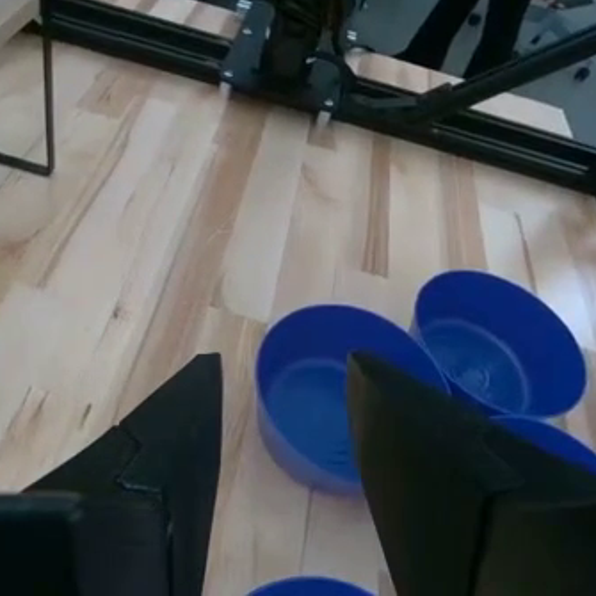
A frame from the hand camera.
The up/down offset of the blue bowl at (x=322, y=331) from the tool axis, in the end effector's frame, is 112 millimetres down.
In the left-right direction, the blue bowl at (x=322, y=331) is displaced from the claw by 48 millimetres to the right.
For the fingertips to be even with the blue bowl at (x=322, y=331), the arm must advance 264 millimetres.
